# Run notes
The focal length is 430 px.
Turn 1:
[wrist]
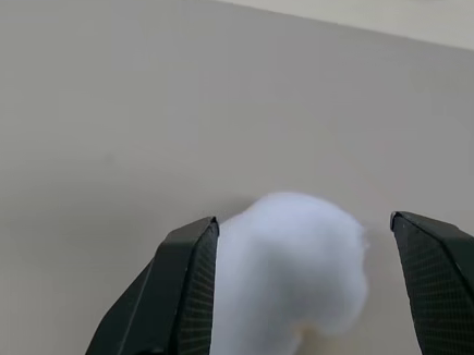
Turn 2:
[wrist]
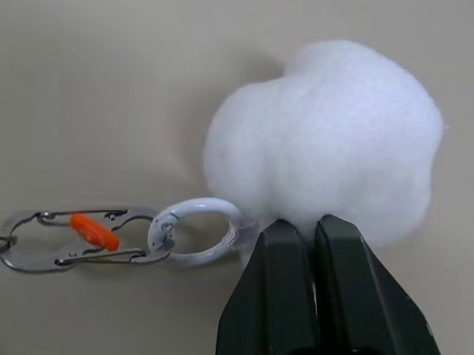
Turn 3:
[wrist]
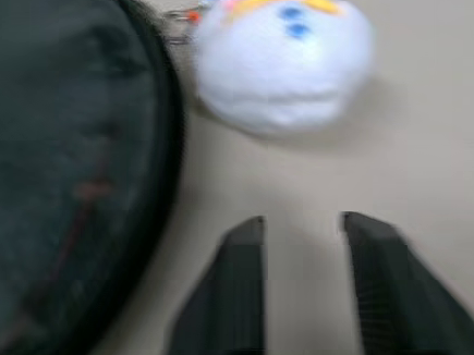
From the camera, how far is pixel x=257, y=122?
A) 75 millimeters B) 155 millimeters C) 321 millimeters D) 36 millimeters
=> B
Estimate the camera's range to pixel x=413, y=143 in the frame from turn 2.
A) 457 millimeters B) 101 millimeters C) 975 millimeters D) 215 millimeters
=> B
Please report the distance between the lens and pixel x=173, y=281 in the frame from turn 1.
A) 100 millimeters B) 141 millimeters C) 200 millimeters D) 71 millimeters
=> D
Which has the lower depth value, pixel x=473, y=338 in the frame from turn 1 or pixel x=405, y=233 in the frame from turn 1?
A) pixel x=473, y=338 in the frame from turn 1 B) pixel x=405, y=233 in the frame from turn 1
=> A
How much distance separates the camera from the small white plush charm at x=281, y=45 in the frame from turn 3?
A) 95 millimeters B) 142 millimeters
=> B
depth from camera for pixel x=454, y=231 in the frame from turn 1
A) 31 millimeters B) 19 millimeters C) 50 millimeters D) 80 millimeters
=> D
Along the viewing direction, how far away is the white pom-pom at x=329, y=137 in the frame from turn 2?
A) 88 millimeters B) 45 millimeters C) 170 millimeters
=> A
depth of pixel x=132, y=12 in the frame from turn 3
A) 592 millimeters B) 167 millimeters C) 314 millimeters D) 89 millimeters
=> B
